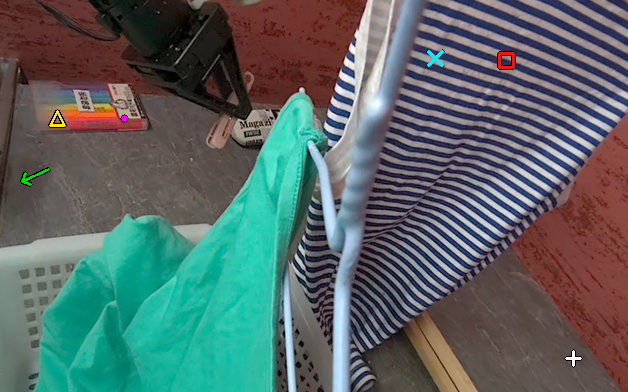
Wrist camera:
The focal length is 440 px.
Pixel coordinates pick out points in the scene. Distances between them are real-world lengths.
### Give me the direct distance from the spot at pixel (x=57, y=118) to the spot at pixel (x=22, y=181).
11.5 centimetres

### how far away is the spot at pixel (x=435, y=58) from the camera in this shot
32.6 centimetres

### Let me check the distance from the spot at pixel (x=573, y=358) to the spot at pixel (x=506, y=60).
44.9 centimetres

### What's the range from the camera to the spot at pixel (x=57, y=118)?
62.4 centimetres

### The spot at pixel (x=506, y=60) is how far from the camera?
33.7 centimetres

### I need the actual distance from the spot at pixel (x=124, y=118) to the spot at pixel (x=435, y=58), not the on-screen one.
49.2 centimetres

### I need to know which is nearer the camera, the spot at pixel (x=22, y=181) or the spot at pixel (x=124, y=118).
the spot at pixel (x=22, y=181)

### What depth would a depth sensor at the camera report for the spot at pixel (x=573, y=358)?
58.6 centimetres

